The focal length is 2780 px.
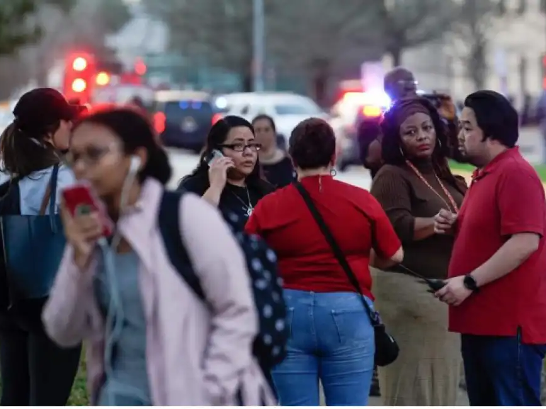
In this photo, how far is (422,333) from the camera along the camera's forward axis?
13765mm

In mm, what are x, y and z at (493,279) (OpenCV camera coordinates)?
(887, 300, 11171)

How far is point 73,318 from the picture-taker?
8.20m

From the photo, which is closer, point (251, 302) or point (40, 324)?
point (251, 302)

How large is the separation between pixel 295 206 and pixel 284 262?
0.24m

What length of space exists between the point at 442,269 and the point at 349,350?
2.01 m

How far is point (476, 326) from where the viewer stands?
37.4 ft

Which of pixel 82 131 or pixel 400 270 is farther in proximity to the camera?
pixel 400 270

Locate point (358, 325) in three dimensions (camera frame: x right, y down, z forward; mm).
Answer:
(353, 503, 11515)

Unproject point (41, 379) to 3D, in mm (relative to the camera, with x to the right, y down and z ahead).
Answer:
(-990, 750, 11868)

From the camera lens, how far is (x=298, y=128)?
38.7 ft

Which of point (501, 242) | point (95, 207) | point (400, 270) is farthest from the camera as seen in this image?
point (400, 270)

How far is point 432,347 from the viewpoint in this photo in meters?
13.8

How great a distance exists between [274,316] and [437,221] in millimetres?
4288

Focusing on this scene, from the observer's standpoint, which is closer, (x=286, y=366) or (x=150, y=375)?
(x=150, y=375)

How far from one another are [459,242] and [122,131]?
155 inches

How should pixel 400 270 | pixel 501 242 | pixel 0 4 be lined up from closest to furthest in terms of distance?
1. pixel 501 242
2. pixel 400 270
3. pixel 0 4

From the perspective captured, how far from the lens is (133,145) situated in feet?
26.1

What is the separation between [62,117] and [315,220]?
1.24m

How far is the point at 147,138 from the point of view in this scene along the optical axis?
8000mm

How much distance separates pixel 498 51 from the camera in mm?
71744

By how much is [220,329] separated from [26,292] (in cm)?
378

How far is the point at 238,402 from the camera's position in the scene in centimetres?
793
